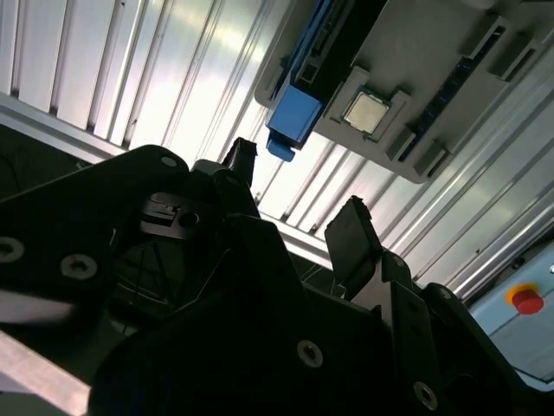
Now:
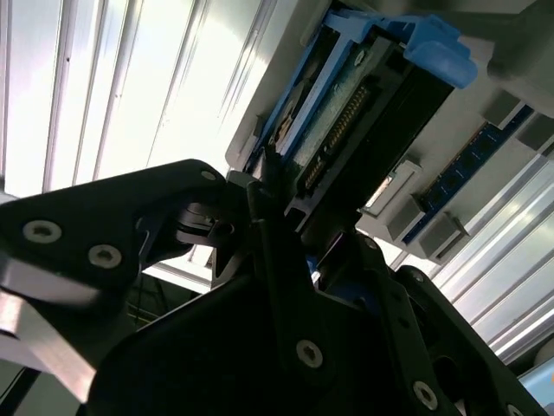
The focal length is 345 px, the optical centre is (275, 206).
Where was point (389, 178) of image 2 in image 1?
[387, 108]
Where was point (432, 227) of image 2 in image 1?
[423, 153]
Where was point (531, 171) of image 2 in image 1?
[503, 102]
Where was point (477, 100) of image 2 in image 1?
[455, 39]
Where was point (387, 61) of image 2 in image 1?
out of view
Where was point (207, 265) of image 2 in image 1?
hidden
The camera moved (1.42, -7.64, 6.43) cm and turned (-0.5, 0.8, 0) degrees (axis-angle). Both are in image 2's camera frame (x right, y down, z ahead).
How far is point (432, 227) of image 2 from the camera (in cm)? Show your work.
In image 1: (423, 153)
Lens distortion: small
With the camera's turn undone = (423, 153) rotated by (0.5, -0.8, 0) degrees = (418, 150)
Shift in y = 150 - 227 = -77 px
Pixels from centre = 150 - 206 = -56 px
Depth = (focal length × move down - pixels from centre × move ahead) / shift = (345 × (-7.64) - (-56) × 6.43) / (-77) = (-2635.8 - (-360.08)) / (-77) = -2275.72 / (-77) = 29.6 cm
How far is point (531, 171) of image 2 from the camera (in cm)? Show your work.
In image 1: (503, 102)
Lens distortion: small
With the camera's turn undone = (503, 102) rotated by (0.5, -0.8, 0) degrees = (497, 100)
Shift in y = 100 - 171 = -71 px
Pixels from centre = 100 - 206 = -106 px
Depth = (focal length × move down - pixels from centre × move ahead) / shift = (345 × (-7.64) - (-106) × 6.43) / (-71) = (-2635.8 - (-681.58)) / (-71) = -1954.22 / (-71) = 27.5 cm
